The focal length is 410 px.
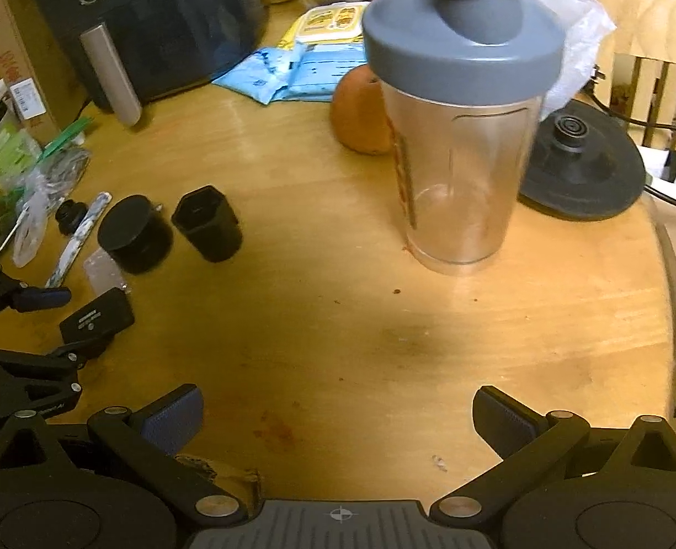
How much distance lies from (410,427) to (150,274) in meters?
0.244

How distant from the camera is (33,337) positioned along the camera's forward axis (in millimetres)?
324

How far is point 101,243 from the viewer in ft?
1.001

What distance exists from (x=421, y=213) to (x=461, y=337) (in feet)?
0.276

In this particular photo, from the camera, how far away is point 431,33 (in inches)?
5.19

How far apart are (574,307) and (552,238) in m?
0.057

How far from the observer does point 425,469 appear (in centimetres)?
21.9

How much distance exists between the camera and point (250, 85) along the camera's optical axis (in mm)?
420

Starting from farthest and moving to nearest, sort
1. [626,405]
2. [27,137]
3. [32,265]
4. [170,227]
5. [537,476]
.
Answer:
1. [27,137]
2. [32,265]
3. [170,227]
4. [626,405]
5. [537,476]

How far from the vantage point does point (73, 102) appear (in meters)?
0.498

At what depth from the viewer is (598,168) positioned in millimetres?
282

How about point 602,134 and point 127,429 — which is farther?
point 602,134

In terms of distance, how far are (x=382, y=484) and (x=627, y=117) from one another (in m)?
0.495

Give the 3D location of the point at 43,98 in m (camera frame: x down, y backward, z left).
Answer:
(-0.244, -0.420, 0.401)

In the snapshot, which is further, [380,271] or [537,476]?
[380,271]

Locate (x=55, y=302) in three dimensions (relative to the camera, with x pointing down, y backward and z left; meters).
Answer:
(0.020, -0.272, 0.224)

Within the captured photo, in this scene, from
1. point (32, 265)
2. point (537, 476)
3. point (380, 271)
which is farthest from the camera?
point (32, 265)

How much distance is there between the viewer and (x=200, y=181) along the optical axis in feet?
1.239

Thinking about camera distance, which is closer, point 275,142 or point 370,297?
point 370,297

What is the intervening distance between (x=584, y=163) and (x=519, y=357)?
0.171 metres

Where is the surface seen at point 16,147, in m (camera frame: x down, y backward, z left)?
(-0.185, -0.434, 0.454)

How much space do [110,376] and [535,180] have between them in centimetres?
36.7

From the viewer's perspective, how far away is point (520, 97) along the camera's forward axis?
0.142 metres
